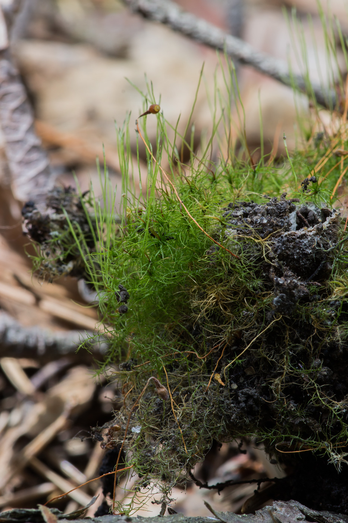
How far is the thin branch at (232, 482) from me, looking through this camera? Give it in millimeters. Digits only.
81
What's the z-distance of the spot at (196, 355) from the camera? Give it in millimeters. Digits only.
73
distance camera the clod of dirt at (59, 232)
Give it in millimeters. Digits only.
88
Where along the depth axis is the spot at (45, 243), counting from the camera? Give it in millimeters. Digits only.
88
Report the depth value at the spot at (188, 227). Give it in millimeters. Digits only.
73
